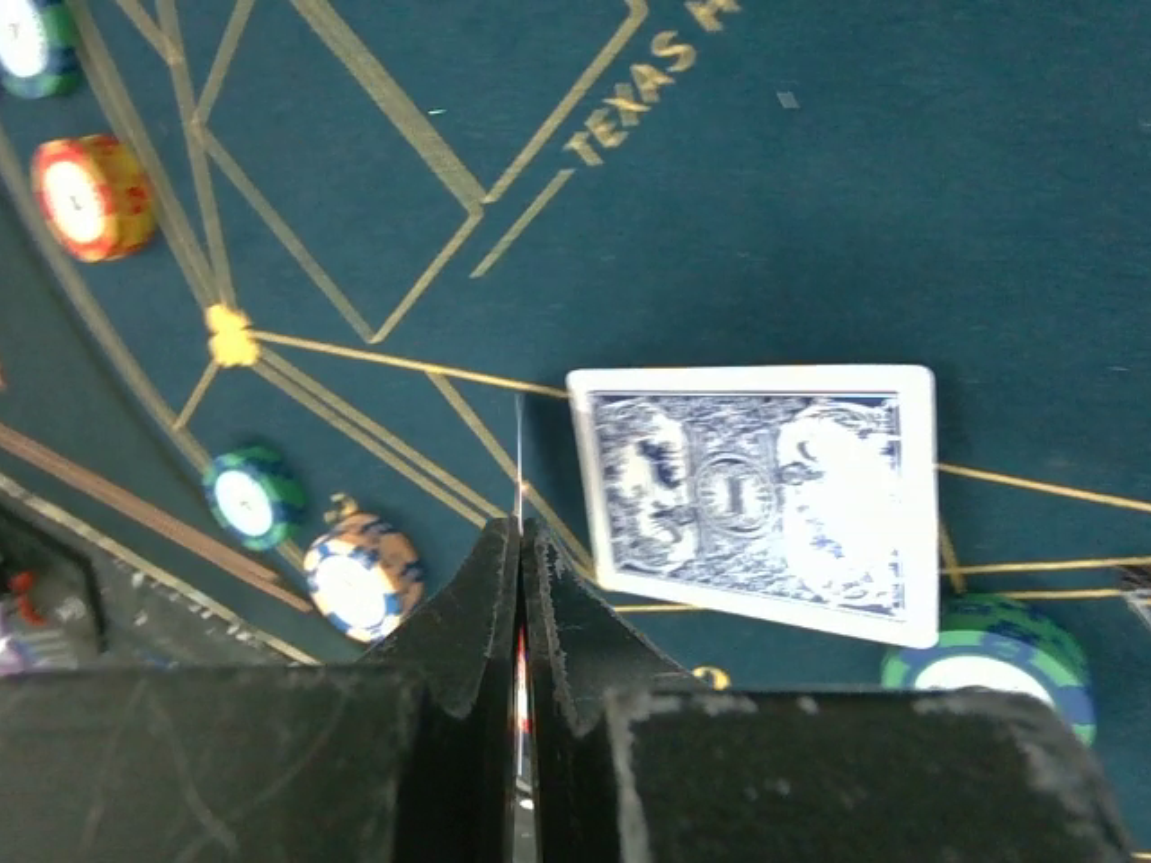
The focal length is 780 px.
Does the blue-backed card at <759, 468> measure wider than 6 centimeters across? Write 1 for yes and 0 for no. 1
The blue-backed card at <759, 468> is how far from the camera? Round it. About 18 centimeters
